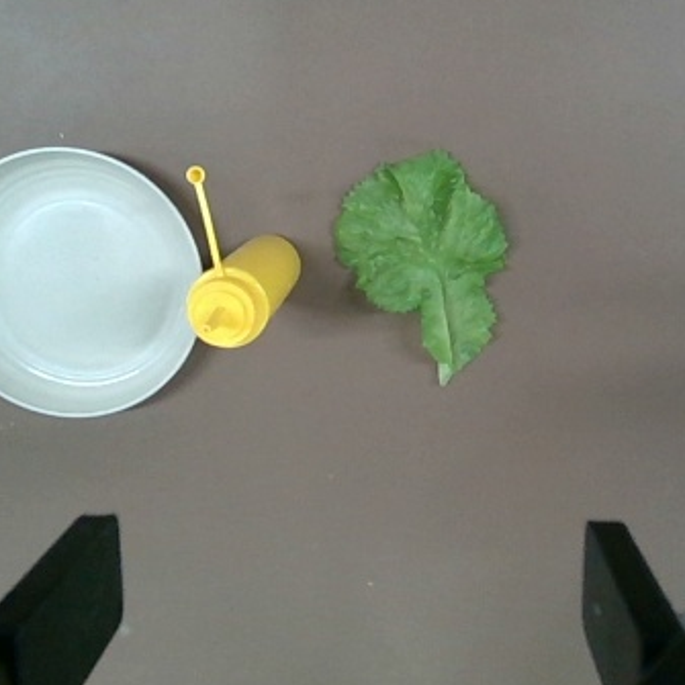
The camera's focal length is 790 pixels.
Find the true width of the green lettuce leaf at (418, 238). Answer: 14.0 centimeters
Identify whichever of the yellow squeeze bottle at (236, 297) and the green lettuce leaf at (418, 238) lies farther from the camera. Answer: the green lettuce leaf
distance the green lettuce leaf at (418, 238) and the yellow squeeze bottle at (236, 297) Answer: 16.8 centimeters
